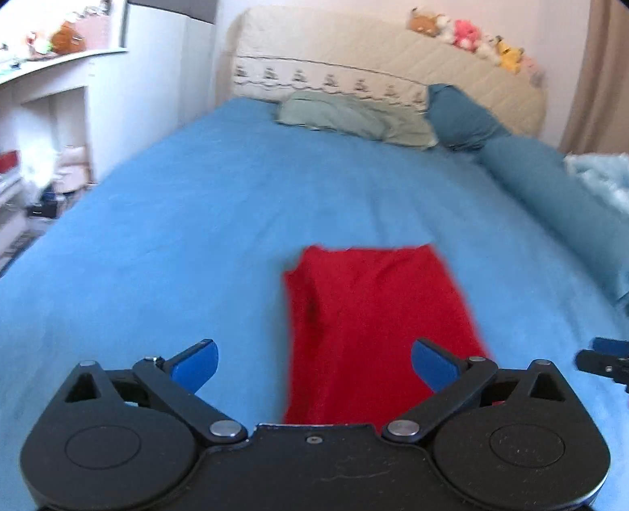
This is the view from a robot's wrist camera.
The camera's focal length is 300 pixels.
From where the camera sits, does the point at <476, 166> lie nearer than the point at <152, 297>? Answer: no
Range to the point at <66, 222>? (Unit: centimetres) No need to be exact. Number only. Answer: 34
Please report the distance between the lens and the point at <230, 138>. (Unit: centimetres) No need to be exact. Number only. Answer: 75
